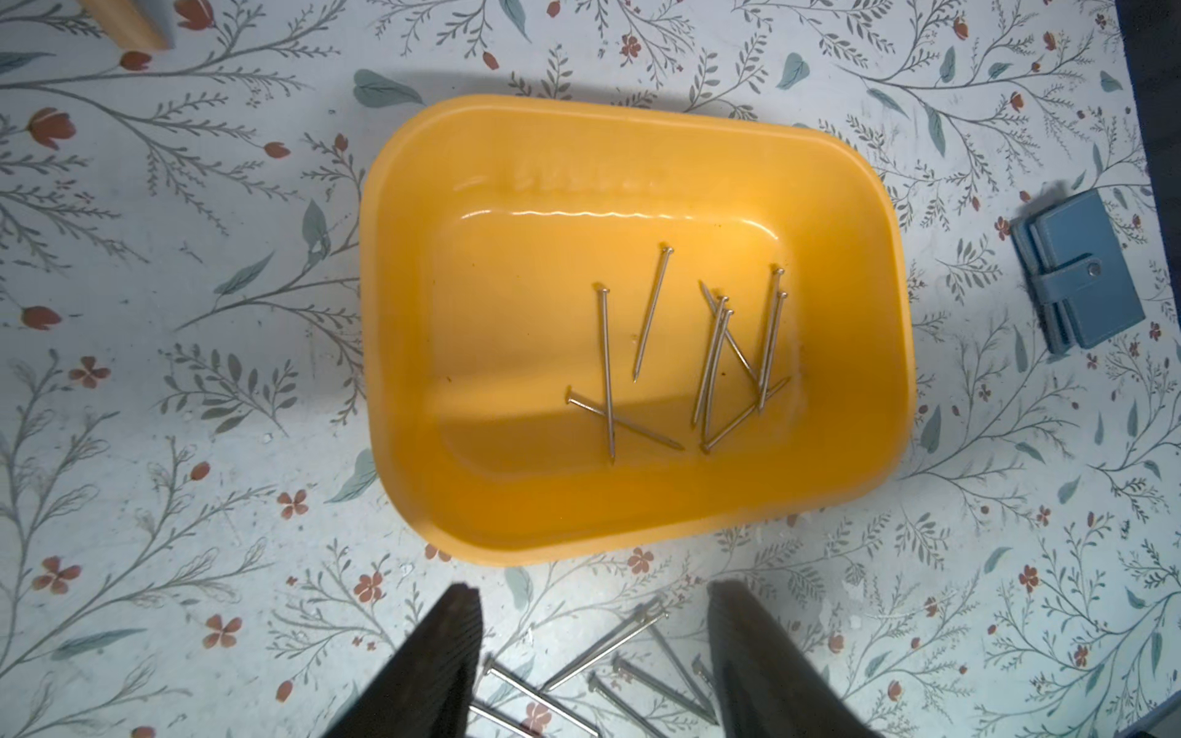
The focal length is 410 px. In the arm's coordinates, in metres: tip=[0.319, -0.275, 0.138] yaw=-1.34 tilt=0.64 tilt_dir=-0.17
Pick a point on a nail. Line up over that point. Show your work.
Nail: pixel (666, 252)
Where the gripper would land: (542, 531)
Offset right in the image ≈ 0.078 m
Offset up in the image ≈ 0.128 m
Image right, in the arm's axes = (cos(yaw), sin(yaw)) = (cos(-1.34), sin(-1.34)) = (0.229, -0.973)
Image up, in the arm's axes = (-sin(yaw), cos(yaw)) = (0.973, 0.229)
Move = offset right × image right + offset up × image up = 0.078 × (0.229, -0.973) + 0.128 × (0.973, 0.229) = (0.142, -0.047) m
New position = tip + move = (0.319, -0.275) + (0.142, -0.047) = (0.461, -0.322) m
Length of the move = √(0.142² + (-0.047)²) = 0.150 m
Lined up to begin with (within 0.02 m)? 0.150 ≥ 0.02, so no
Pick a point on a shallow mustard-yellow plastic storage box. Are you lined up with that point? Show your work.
Shallow mustard-yellow plastic storage box: pixel (523, 201)
Where the gripper would land: (542, 531)
Offset right in the image ≈ -0.004 m
Offset up in the image ≈ 0.145 m
Image right, in the arm's axes = (cos(yaw), sin(yaw)) = (cos(-1.34), sin(-1.34)) = (0.229, -0.973)
Image up, in the arm's axes = (-sin(yaw), cos(yaw)) = (0.973, 0.229)
Move = offset right × image right + offset up × image up = -0.004 × (0.229, -0.973) + 0.145 × (0.973, 0.229) = (0.140, 0.037) m
New position = tip + move = (0.319, -0.275) + (0.140, 0.037) = (0.459, -0.238) m
Length of the move = √(0.140² + 0.037²) = 0.145 m
Lined up (within 0.02 m)? 0.145 ≥ 0.02, so no
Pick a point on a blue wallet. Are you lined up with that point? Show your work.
Blue wallet: pixel (1068, 244)
Where the gripper would land: (542, 531)
Offset right in the image ≈ 0.406 m
Offset up in the image ≈ 0.162 m
Image right, in the arm's axes = (cos(yaw), sin(yaw)) = (cos(-1.34), sin(-1.34)) = (0.229, -0.973)
Image up, in the arm's axes = (-sin(yaw), cos(yaw)) = (0.973, 0.229)
Move = offset right × image right + offset up × image up = 0.406 × (0.229, -0.973) + 0.162 × (0.973, 0.229) = (0.251, -0.358) m
New position = tip + move = (0.319, -0.275) + (0.251, -0.358) = (0.570, -0.633) m
Length of the move = √(0.251² + (-0.358)²) = 0.437 m
Lined up (within 0.02 m)? 0.437 ≥ 0.02, so no
